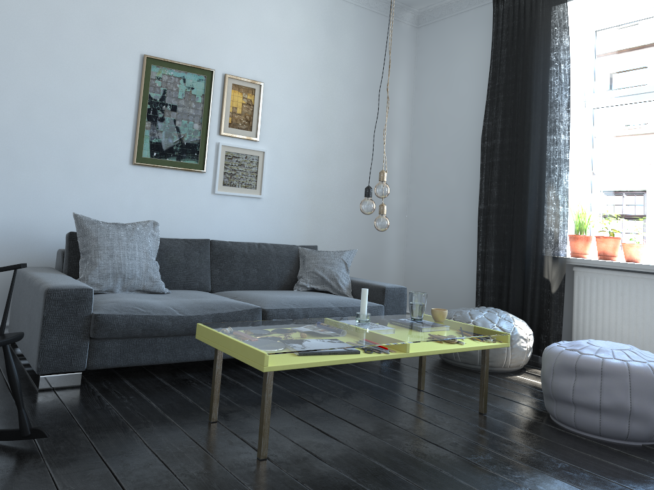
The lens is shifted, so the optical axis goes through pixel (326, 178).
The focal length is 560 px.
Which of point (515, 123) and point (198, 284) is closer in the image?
point (198, 284)

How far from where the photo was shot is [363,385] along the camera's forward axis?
313 centimetres

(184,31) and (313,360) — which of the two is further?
(184,31)

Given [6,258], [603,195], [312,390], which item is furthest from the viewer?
[603,195]

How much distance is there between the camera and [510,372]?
12.1ft

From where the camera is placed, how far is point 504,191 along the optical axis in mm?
4550

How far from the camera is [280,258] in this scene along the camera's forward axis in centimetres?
427

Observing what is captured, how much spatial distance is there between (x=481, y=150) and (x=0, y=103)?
3.61 meters

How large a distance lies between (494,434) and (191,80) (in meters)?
3.18

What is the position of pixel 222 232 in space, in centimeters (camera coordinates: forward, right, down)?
(445, -83, 43)

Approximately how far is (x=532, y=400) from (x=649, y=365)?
2.38ft

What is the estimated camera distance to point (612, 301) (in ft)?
12.9

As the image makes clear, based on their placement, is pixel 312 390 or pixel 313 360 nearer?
pixel 313 360

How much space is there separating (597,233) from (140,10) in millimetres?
3945

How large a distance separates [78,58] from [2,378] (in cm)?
211

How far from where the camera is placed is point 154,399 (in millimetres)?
2639

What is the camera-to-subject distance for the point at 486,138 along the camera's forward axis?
187 inches

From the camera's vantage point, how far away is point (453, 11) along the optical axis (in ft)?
17.8

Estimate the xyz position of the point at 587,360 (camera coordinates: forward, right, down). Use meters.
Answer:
(2.59, 1.20, 0.84)

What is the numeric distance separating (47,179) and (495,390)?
3109 mm

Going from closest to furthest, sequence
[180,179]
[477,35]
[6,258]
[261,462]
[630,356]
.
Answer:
1. [261,462]
2. [630,356]
3. [6,258]
4. [180,179]
5. [477,35]

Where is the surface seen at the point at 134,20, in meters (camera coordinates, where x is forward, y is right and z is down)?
(4.09, -1.40, -1.15)

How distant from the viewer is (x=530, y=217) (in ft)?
14.1
